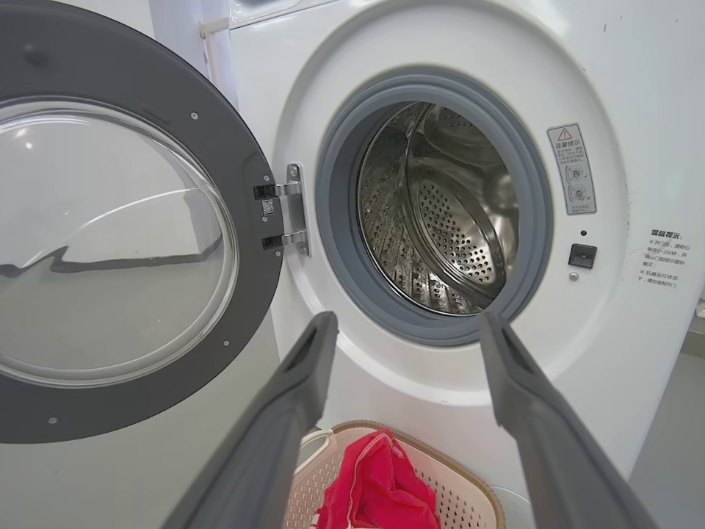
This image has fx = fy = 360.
Given the spot at (638, 351) and the spot at (678, 180), return the one farther from the camera.

spot at (638, 351)

How far from the camera would you say the spot at (592, 56) is in cm? Number only.

27.1

Please report the distance between the lens and the spot at (123, 383). Measure in cm. Number only.

46.9

how much further back is the spot at (360, 297) compared to the spot at (74, 234)
Measure in cm. Number only.

13.7

What depth would a depth sensor at the camera report for the spot at (470, 375) in cm? Number only.

44.9

